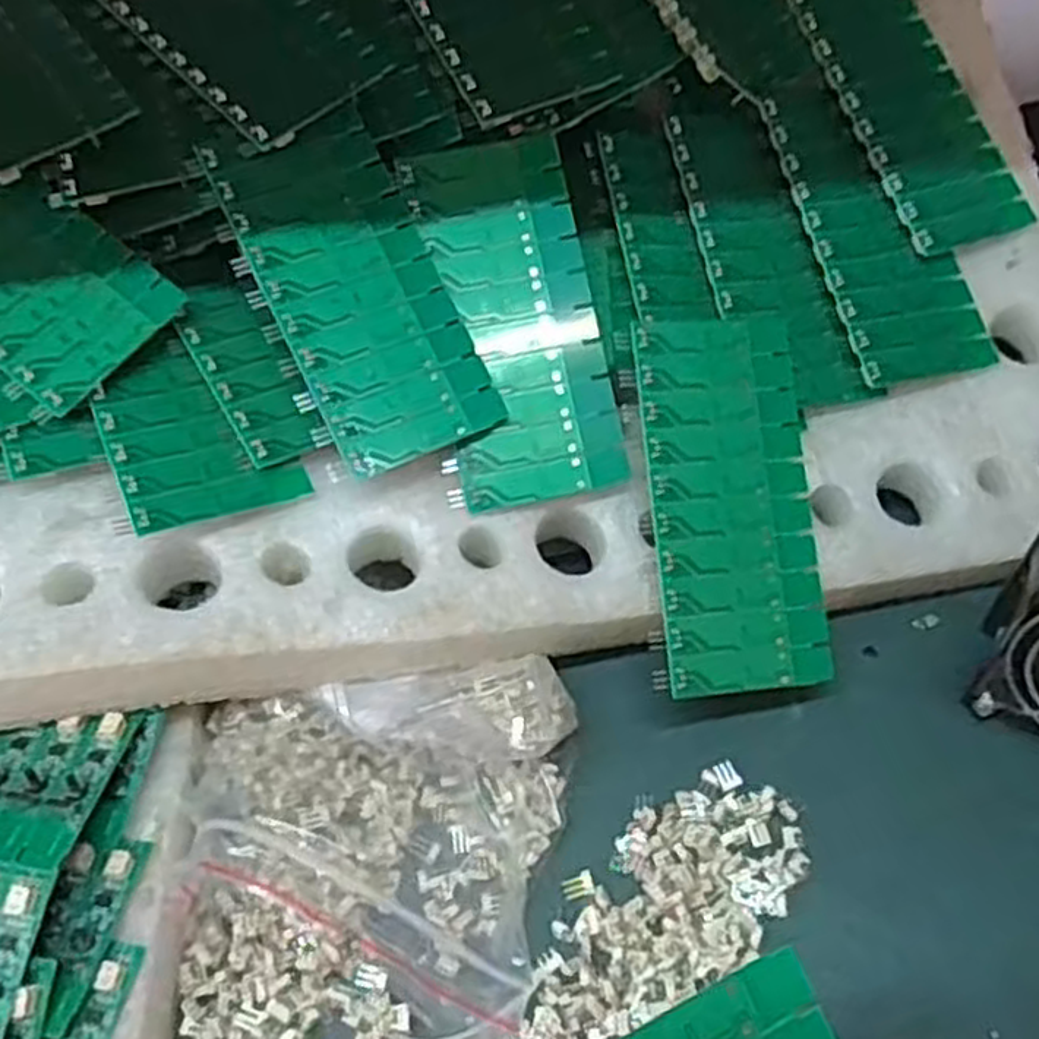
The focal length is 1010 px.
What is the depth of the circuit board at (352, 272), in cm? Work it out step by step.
Endpoints: (283, 149), (432, 452)
True span ≈ 12.4 cm
Span in pixels = √((432 - 283)² + (452 - 149)²) = 338 px
Distance = focal length · true span / span in pixels = 1010 · 12.4 / 338 = 37.1 cm
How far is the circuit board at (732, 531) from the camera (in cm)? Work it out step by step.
Endpoints: (713, 320), (752, 693)
True span ≈ 13.9 cm
Span in pixels = √((752 - 713)² + (693 - 320)²) = 375 px
Distance = focal length · true span / span in pixels = 1010 · 13.9 / 375 = 37.4 cm
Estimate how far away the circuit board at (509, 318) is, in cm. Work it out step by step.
Endpoints: (478, 146), (550, 500)
True span ≈ 13.7 cm
Span in pixels = √((550 - 478)² + (500 - 146)²) = 361 px
Distance = focal length · true span / span in pixels = 1010 · 13.7 / 361 = 38.3 cm
